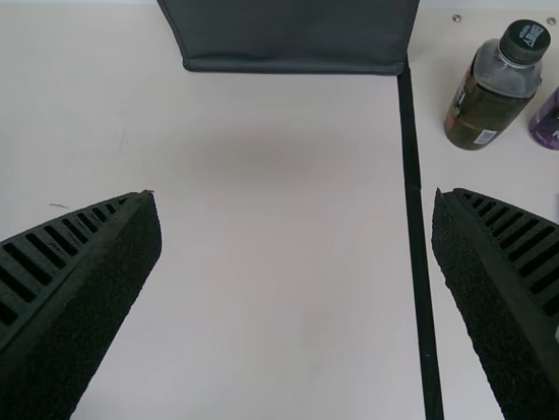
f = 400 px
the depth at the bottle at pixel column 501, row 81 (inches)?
15.1 inches or so.
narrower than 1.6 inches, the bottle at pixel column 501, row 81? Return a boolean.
False
